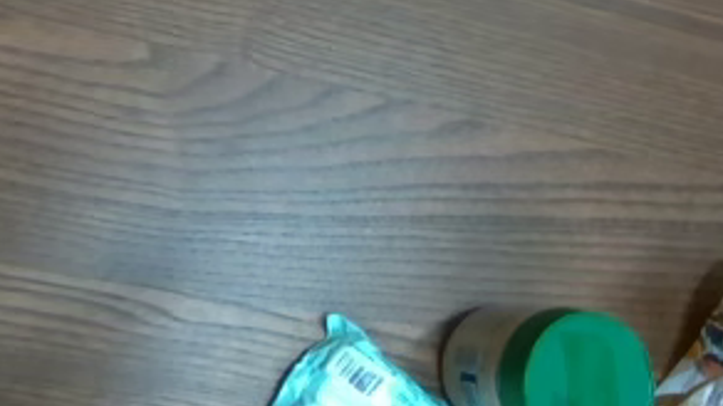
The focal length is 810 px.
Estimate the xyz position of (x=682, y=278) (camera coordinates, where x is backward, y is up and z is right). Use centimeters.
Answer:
(-49.3, -4.4, 18.4)

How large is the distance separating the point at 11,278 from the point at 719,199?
1.330 ft

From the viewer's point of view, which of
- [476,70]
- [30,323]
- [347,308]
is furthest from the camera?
[476,70]

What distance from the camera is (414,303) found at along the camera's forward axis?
0.435 metres

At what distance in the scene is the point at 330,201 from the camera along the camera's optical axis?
1.397ft

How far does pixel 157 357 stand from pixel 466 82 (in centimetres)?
22.5

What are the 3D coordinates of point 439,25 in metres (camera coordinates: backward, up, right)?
(-0.459, 0.099, 0.042)

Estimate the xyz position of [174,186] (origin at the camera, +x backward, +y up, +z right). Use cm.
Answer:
(-39.9, 0.8, -9.5)

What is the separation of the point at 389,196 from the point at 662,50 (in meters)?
0.198

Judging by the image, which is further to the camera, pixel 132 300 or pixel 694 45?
pixel 694 45

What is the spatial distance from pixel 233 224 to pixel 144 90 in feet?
0.268

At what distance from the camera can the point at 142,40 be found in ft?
1.317

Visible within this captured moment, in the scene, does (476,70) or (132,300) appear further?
(476,70)

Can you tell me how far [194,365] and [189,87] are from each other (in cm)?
14.1

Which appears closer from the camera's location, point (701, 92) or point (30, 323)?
point (30, 323)

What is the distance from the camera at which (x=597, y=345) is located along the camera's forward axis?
0.372 meters

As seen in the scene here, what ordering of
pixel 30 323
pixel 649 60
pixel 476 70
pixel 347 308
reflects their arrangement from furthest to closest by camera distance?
pixel 649 60, pixel 476 70, pixel 347 308, pixel 30 323

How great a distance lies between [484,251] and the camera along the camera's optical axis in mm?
453

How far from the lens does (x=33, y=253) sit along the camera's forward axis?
0.372m

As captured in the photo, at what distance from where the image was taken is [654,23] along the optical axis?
50.7 cm

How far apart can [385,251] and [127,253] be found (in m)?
0.135

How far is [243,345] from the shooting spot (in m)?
0.402

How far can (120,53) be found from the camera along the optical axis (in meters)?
0.397
